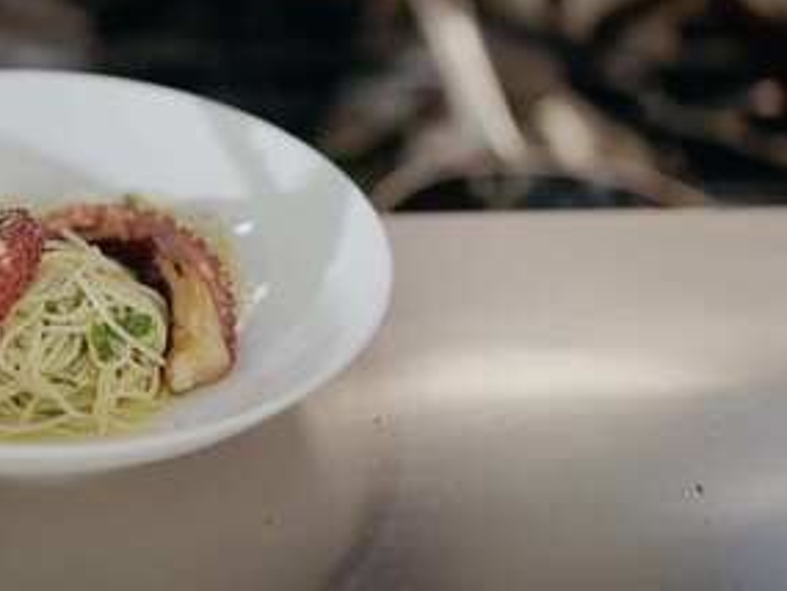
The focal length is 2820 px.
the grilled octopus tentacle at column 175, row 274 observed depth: 108.9 cm.
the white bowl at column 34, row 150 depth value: 118.3 cm.
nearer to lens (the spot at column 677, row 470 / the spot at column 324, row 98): The spot at column 677, row 470.
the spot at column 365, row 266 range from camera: 107.2 cm.
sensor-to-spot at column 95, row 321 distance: 106.3 cm.
